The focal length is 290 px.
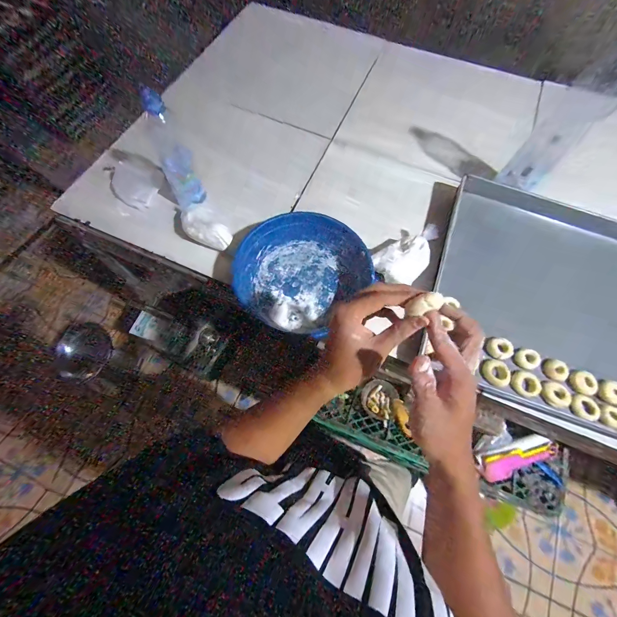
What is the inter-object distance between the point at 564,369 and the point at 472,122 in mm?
570

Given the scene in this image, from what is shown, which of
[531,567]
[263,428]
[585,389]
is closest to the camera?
[263,428]

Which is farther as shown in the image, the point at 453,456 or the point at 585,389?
the point at 585,389

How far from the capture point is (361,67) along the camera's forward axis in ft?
2.05

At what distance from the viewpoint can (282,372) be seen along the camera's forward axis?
476 millimetres

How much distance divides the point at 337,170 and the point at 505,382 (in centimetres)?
60.3

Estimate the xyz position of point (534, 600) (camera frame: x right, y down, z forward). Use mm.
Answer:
(956, 1237, 1241)

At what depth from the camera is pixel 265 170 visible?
0.67 m

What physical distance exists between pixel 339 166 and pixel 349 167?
25 millimetres

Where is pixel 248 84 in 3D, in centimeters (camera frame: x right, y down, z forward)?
(-11.5, -43.2, 56.5)

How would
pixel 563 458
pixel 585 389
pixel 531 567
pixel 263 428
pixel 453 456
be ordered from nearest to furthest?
1. pixel 453 456
2. pixel 263 428
3. pixel 585 389
4. pixel 563 458
5. pixel 531 567

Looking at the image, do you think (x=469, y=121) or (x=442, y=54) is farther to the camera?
(x=469, y=121)

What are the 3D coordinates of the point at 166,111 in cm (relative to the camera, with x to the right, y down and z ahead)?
(-24.8, -34.4, 51.1)

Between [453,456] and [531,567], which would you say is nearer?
[453,456]

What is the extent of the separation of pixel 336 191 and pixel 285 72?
0.26m

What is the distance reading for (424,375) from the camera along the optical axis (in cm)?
26.6

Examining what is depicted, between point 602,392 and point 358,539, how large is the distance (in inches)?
23.01

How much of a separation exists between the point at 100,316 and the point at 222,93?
1.589ft

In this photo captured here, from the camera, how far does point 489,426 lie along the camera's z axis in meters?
0.68

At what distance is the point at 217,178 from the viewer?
654 mm

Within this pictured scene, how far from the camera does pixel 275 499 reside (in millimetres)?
293

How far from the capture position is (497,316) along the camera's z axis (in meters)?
0.77

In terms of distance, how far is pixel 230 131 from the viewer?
0.60m
